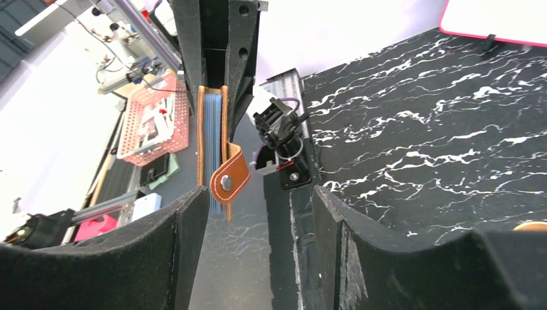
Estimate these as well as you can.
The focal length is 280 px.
Given 100mm, is pixel 208,35 nearer the camera than that? True or false?
Answer:
false
Determine the distance from pixel 355,241 to pixel 277,256. (Unit: millimetres) Tell me briefly.
Answer:
Measured in 3D, the distance from pixel 355,241 to pixel 277,256 is 488mm.
Pixel 208,35 to pixel 284,54, how far in millimetres? Tell me briefly.
Answer:
From pixel 208,35 to pixel 284,54 it is 609mm.
distance camera pixel 200,115
(Unit: millimetres) Tell me briefly.
Answer:
Along the camera's viewing axis, pixel 200,115 is 197mm out.
What distance is there between pixel 508,63 and pixel 226,165 in millimetres? Tell me briefly.
Answer:
Pixel 226,165 lies at a distance from pixel 508,63 of about 666mm.
